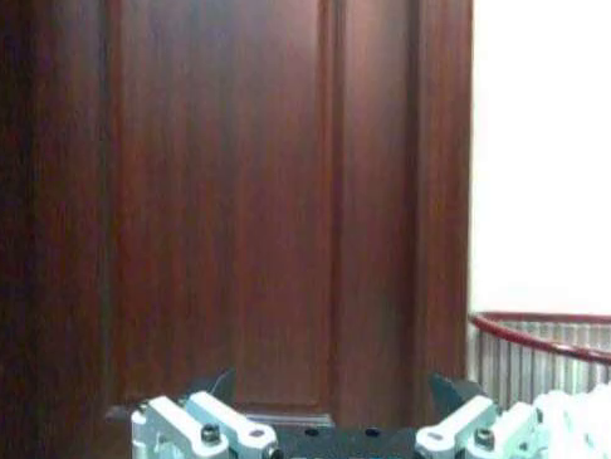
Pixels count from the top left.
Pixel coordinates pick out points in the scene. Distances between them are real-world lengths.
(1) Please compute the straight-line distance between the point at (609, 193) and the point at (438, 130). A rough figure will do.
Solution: 28 cm
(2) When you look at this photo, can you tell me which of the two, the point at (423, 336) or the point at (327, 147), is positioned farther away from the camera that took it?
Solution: The point at (327, 147)
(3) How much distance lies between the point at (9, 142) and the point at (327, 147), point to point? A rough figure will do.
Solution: 53 cm
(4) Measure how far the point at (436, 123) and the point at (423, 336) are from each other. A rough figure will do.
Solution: 25 cm
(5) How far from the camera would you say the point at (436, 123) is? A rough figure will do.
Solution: 62 cm
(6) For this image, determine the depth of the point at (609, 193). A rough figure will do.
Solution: 62 cm
